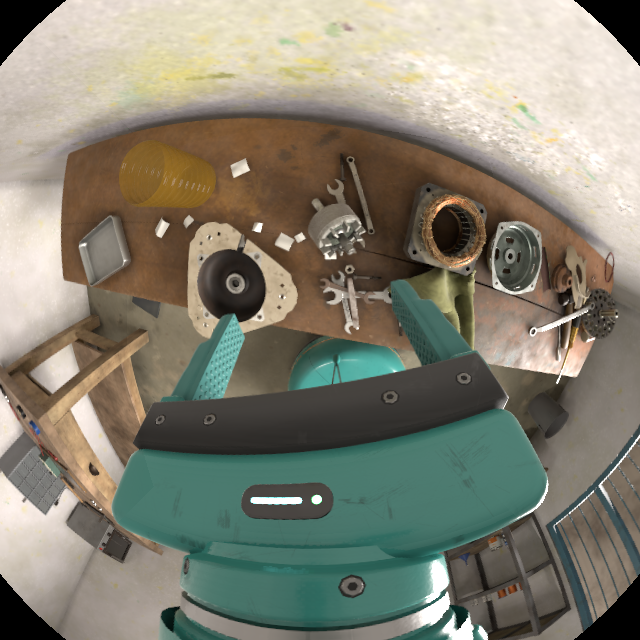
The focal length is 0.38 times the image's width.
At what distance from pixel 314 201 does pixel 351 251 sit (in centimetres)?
9.8

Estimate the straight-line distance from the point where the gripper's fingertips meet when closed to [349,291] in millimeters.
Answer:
231

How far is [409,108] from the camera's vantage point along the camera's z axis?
9.31 inches

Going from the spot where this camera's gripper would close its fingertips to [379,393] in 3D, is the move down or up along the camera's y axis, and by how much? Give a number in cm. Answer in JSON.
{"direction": "down", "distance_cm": 2.4}

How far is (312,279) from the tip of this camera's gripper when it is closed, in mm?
238

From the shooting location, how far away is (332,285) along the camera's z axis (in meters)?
0.375

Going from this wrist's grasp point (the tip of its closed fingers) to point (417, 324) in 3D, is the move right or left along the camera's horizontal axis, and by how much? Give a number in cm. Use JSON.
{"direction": "right", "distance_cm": 4.8}

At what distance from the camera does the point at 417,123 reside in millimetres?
274

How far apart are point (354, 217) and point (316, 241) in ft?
0.192

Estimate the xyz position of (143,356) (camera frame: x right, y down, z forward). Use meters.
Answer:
(-1.072, 0.222, 1.218)

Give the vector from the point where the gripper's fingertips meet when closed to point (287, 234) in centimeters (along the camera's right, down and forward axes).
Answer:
(-4.5, -12.5, 20.6)

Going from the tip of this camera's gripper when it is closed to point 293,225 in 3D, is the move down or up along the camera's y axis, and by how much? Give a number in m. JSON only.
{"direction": "up", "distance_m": 0.138}

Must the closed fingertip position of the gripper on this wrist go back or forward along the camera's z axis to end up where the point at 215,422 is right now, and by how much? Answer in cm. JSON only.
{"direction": "back", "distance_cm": 9.2}

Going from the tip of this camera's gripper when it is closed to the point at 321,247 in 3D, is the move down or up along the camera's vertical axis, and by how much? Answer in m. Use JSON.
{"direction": "up", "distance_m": 0.090}

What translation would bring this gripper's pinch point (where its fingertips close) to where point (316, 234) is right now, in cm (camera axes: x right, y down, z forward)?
(0.0, -10.3, 14.8)

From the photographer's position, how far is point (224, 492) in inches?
1.64

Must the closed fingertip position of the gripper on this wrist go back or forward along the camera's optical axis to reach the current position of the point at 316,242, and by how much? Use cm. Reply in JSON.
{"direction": "forward", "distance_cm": 15.8}

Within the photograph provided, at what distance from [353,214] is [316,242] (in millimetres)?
61

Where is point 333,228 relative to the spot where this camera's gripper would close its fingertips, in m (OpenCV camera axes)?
(0.021, -0.107, 0.136)

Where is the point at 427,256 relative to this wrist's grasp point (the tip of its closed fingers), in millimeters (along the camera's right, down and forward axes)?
(155, -83, 163)
